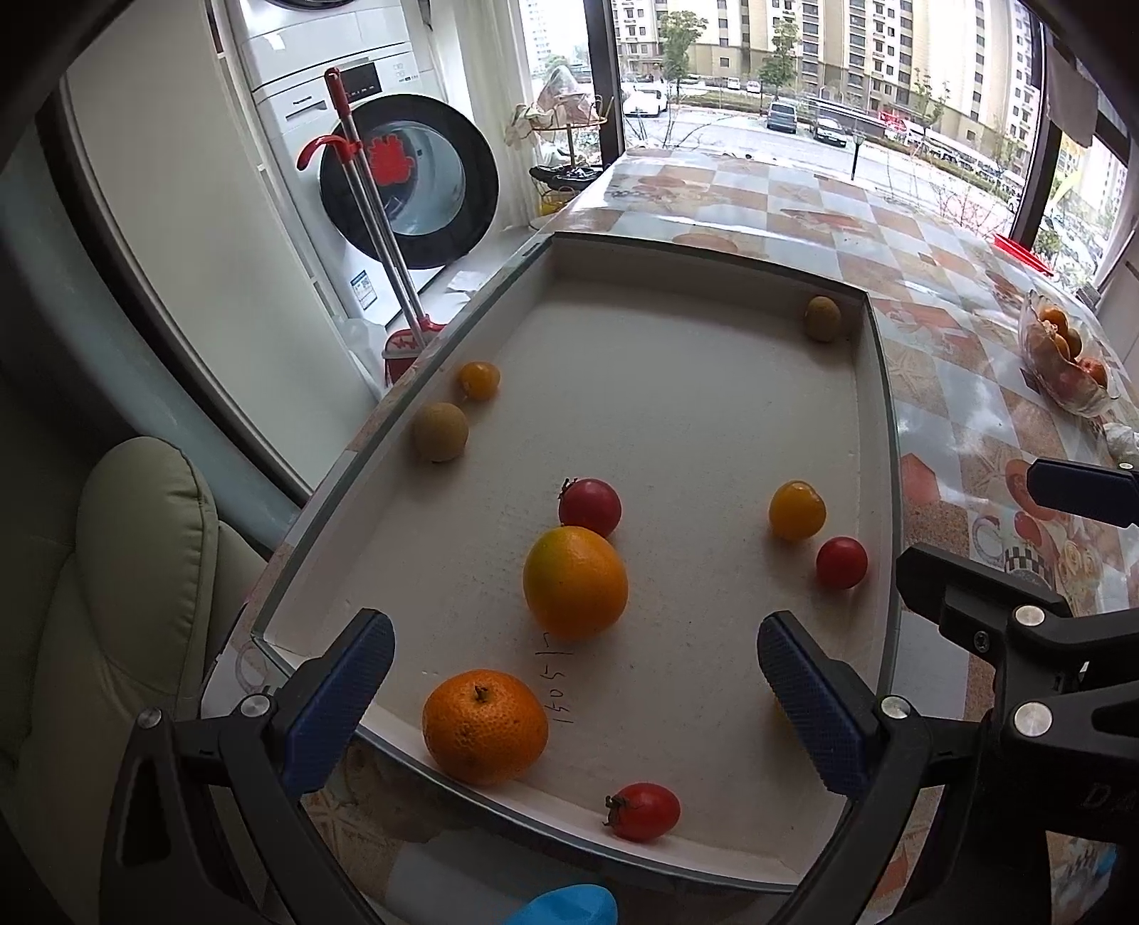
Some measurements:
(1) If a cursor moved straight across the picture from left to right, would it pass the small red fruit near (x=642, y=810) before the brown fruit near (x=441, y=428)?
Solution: no
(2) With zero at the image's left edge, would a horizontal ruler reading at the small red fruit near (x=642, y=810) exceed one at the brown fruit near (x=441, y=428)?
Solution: yes
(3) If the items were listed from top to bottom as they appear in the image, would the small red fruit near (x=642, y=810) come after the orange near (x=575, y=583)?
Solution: yes
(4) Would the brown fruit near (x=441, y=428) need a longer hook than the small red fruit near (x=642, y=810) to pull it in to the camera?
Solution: yes
